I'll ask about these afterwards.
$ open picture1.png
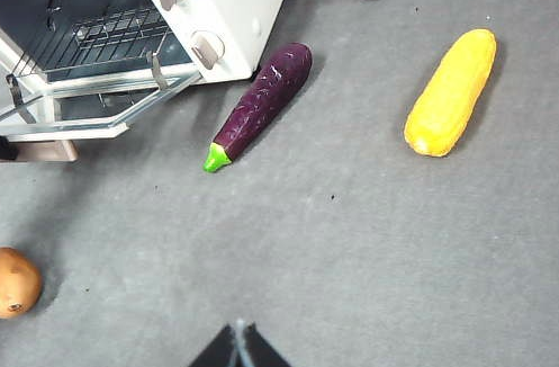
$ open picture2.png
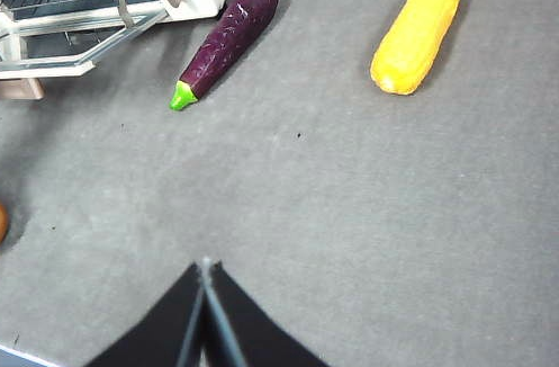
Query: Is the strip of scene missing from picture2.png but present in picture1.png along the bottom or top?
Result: Top.
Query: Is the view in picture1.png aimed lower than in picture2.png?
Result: No.
